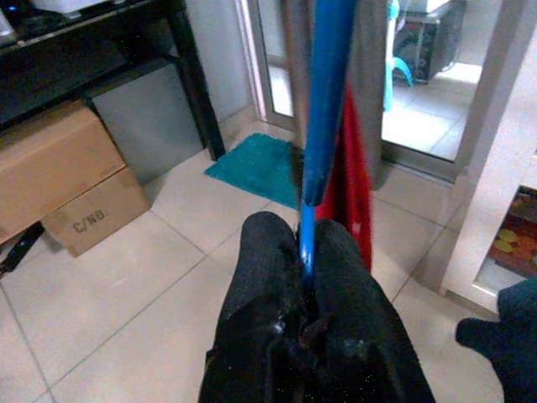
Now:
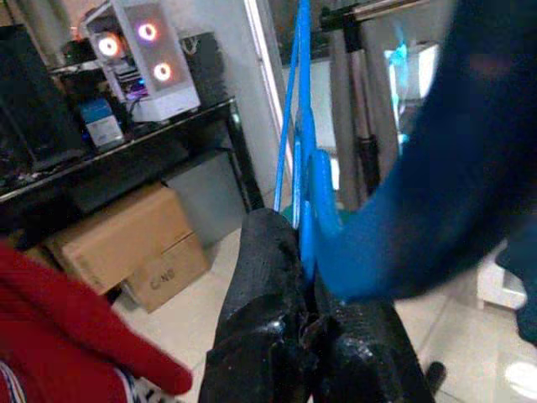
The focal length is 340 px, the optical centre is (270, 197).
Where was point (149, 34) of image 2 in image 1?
out of view
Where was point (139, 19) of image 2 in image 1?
out of view
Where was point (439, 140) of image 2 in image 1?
moved
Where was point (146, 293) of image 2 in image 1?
[69, 236]
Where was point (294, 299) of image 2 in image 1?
on the gripper
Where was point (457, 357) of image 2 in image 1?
hidden
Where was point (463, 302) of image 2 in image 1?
[425, 284]
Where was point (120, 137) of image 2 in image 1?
[7, 33]
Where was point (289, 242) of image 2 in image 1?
on the gripper
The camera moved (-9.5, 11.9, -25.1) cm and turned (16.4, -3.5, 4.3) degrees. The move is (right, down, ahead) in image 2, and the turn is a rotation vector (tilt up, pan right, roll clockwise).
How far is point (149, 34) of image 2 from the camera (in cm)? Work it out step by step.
Same point in image 1: out of view, so can't triangulate
Depth by eye ≈ 118.0 cm
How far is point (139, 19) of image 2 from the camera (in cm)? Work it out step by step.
Same point in image 1: out of view, so can't triangulate
Depth by eye ≈ 115.2 cm
